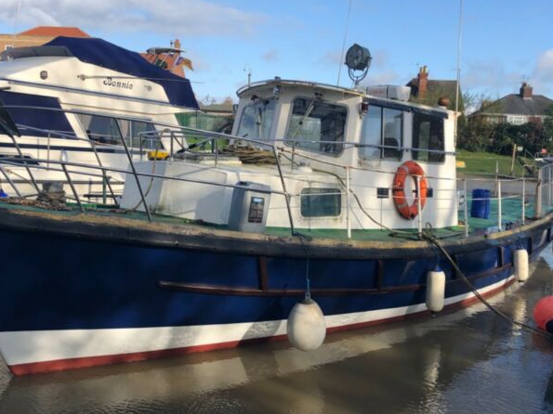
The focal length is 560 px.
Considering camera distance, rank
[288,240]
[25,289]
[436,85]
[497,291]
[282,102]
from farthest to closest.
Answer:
[436,85], [497,291], [282,102], [288,240], [25,289]

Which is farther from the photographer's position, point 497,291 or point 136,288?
point 497,291

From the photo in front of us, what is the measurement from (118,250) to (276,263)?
1.59 m

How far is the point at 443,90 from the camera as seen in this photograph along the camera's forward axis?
44.2 m

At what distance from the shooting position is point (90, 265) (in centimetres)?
489

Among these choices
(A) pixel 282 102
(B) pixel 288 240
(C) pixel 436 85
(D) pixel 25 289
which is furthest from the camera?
(C) pixel 436 85

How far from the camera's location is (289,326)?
18.1 ft

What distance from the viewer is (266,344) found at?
623 centimetres

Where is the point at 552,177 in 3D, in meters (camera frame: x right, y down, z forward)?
(6.51, -0.69, 13.25)

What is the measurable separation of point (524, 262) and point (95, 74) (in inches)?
372

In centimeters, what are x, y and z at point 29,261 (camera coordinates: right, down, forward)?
(-210, 46, 476)

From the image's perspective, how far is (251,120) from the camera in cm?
801

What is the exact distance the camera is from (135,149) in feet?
36.5

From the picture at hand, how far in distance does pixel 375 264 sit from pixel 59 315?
3.40 metres

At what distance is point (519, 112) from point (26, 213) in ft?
177

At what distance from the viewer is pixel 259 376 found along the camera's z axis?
18.3 feet

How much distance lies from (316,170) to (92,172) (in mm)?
5658

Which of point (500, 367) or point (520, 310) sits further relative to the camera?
point (520, 310)

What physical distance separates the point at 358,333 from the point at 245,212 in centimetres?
238

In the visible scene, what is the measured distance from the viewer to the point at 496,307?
8.77 m

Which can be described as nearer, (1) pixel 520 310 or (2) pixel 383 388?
(2) pixel 383 388

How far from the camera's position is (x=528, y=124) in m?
41.7

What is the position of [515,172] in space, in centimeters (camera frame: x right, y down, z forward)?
(1344, -197, 3161)
